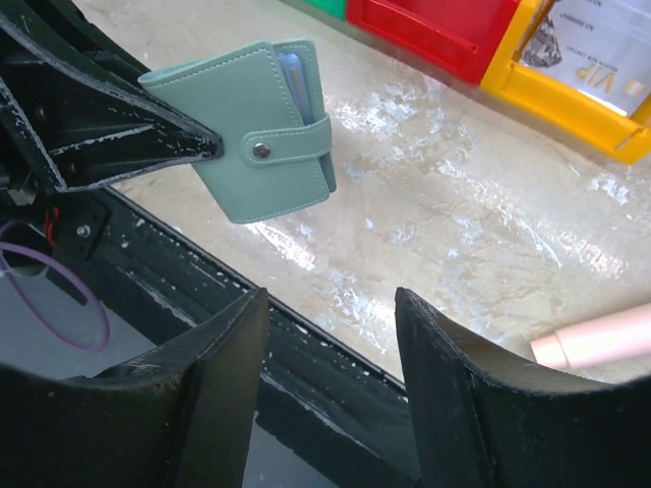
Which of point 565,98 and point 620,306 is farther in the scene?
point 620,306

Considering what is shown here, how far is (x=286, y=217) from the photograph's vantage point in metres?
0.380

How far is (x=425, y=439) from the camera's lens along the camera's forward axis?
102 mm

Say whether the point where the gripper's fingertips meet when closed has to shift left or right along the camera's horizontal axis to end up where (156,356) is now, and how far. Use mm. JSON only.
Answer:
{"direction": "left", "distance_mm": 36}

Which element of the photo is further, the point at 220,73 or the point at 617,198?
the point at 617,198

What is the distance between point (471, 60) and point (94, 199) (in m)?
0.401

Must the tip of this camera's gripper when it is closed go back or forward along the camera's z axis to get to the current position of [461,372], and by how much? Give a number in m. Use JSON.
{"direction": "back", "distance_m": 0.074}

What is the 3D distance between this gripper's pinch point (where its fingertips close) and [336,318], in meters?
0.229

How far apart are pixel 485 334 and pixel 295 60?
262 mm

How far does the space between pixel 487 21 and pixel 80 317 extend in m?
0.506

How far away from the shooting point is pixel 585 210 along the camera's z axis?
1.010 ft

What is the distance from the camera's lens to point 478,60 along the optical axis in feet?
0.924

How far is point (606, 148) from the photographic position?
10.80 inches

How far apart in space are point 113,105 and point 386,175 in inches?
8.78

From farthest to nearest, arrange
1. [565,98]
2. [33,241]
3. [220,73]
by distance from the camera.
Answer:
[33,241] → [565,98] → [220,73]

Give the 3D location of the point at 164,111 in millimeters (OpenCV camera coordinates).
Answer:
(-82, -67, 192)

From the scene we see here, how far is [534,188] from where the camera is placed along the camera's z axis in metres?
0.317

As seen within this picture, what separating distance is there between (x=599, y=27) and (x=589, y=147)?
8.3 centimetres

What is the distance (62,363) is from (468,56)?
20.87 inches

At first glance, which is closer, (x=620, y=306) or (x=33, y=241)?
(x=620, y=306)

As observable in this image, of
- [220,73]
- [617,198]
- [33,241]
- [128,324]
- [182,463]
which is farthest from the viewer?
[33,241]

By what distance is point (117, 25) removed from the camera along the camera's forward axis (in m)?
0.421

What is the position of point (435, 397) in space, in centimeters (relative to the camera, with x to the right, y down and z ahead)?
(2.3, 3.4, 9.1)

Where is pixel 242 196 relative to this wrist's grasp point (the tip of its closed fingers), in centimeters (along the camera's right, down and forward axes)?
(-5.3, -5.0, 9.2)

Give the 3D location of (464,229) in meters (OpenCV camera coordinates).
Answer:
(0.110, -0.018, 0.335)

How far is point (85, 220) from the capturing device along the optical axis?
0.436 metres

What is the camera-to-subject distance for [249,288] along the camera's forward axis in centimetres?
39.6
